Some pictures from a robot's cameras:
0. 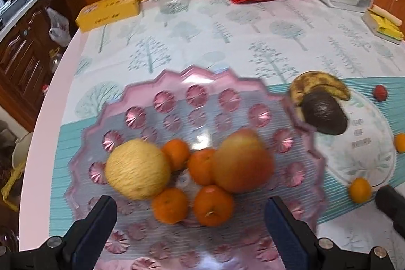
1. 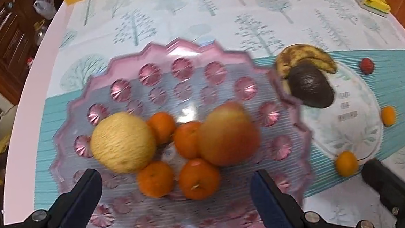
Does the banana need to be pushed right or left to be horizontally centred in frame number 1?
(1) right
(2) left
(2) left
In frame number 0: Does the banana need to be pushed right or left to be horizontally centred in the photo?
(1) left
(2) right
(1) left
